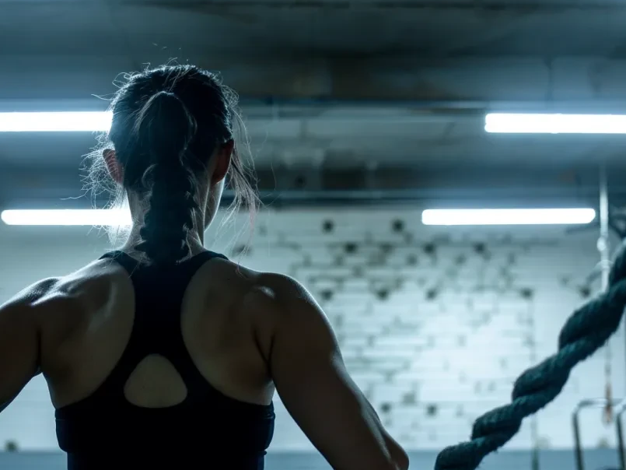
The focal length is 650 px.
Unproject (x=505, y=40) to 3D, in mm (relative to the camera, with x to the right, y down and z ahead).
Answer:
(1199, -1213, 4079)

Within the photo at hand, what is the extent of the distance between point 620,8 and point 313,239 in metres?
4.15

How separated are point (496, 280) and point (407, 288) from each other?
999 millimetres

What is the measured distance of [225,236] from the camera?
7122mm

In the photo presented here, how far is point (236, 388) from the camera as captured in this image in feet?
2.62

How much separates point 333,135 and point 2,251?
404 centimetres

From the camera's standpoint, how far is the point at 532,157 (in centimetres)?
655

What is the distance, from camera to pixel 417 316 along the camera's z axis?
7186mm

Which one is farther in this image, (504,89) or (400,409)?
(400,409)

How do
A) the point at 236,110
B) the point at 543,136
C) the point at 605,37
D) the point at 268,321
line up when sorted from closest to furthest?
the point at 268,321 < the point at 236,110 < the point at 605,37 < the point at 543,136

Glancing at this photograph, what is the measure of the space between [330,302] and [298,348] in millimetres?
6344

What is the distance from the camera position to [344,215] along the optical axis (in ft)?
24.1

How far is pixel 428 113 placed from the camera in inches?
169

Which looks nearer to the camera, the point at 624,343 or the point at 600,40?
the point at 600,40

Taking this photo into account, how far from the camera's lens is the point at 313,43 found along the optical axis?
160 inches

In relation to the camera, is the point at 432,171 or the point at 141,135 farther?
the point at 432,171

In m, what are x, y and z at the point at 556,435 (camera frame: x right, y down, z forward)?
(2.60, 2.14, 7.05)

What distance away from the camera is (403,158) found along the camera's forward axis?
21.3 feet

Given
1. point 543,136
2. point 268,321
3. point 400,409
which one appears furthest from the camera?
point 400,409

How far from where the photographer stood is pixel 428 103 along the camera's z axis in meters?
4.15

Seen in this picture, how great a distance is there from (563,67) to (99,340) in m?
4.16

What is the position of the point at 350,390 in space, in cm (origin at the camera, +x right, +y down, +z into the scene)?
(4, 19, 79)

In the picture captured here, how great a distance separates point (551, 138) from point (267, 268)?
3.16 meters
